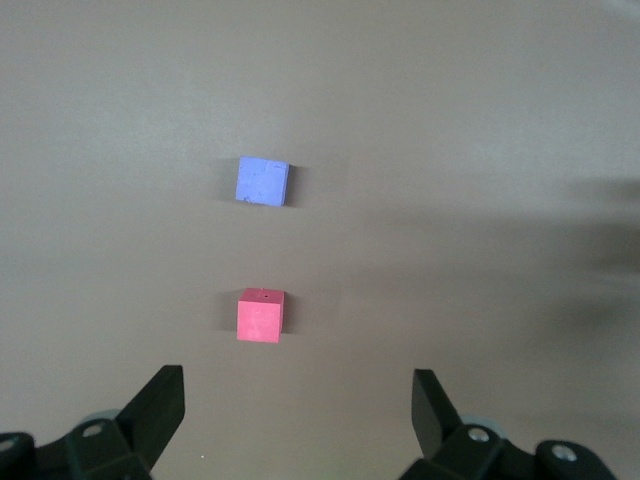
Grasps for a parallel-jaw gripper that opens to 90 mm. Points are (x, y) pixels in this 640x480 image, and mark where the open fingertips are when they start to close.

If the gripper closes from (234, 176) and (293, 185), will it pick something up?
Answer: Yes

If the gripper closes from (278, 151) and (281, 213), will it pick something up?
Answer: Yes

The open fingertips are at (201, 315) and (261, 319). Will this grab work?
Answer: No

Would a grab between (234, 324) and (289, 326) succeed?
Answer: Yes

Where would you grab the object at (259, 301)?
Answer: [[234, 312], [288, 315]]

